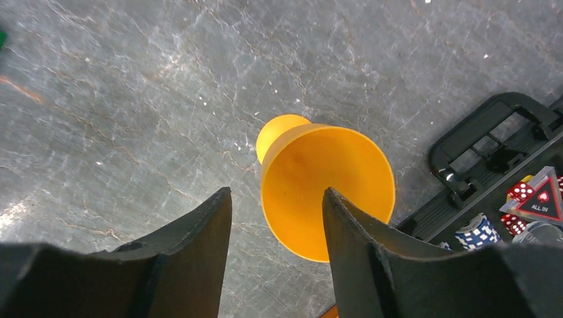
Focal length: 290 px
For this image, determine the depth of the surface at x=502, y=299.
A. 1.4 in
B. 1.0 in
A

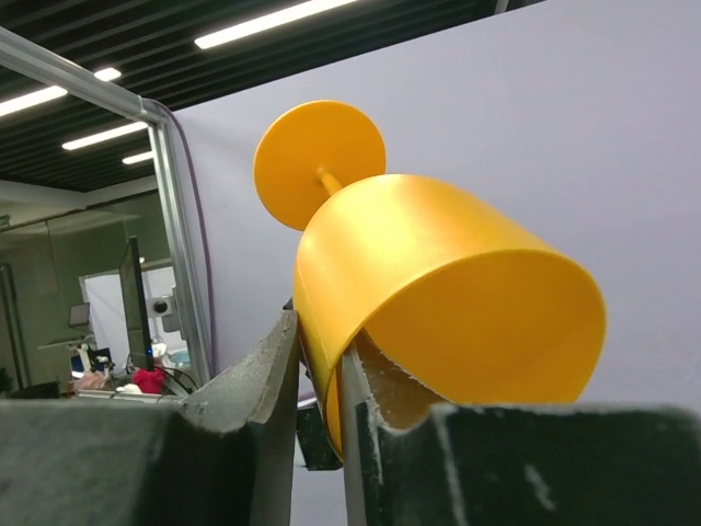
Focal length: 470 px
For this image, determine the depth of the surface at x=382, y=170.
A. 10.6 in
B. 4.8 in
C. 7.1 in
A

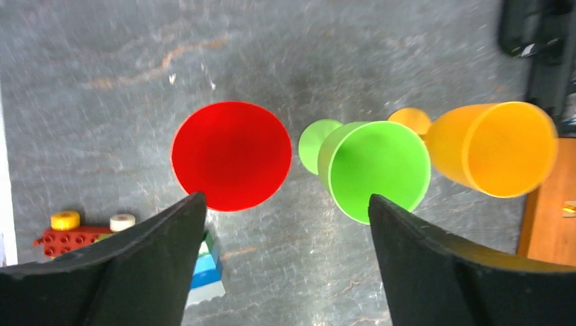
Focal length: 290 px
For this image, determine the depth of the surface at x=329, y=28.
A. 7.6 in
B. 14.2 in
B

